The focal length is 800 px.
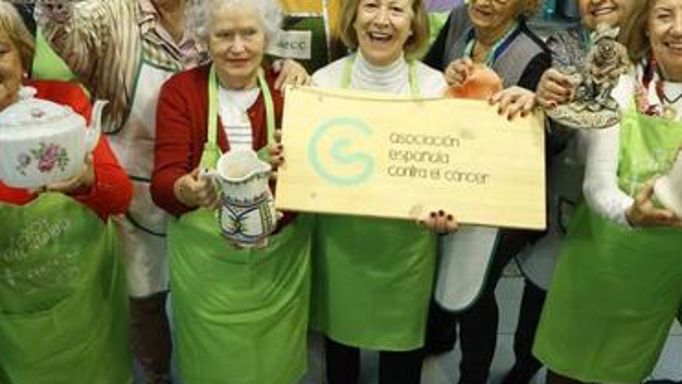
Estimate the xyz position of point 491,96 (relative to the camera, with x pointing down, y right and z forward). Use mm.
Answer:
(-265, 416, 2181)

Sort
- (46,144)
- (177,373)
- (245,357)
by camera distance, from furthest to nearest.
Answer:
1. (177,373)
2. (245,357)
3. (46,144)

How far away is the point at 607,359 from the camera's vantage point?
2.55m

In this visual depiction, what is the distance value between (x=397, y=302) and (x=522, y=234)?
486 millimetres

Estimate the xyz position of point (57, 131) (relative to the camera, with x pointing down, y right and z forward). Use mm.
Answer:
(-125, -575, 1619)

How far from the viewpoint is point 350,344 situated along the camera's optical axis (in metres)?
2.74

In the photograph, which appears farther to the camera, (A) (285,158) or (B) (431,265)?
(B) (431,265)

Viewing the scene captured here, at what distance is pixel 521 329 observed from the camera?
3102 mm

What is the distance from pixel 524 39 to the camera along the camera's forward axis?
7.69 feet

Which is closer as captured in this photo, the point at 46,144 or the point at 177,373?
the point at 46,144

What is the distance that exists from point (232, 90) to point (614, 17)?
1.15m

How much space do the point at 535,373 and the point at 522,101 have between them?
1.60 m

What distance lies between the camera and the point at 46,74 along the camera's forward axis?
2.18 metres

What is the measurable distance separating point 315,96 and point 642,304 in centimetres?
118

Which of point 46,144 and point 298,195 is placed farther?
point 298,195

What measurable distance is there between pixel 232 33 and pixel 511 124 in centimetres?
79

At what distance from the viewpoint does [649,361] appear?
8.40ft

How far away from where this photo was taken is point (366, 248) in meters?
2.47

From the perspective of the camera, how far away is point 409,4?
220 centimetres

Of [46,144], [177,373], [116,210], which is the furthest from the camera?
[177,373]

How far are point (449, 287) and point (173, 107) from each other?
1110mm

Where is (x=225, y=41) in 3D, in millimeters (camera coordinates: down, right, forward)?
(-405, -310, 2119)

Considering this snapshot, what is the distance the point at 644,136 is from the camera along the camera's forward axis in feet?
7.07
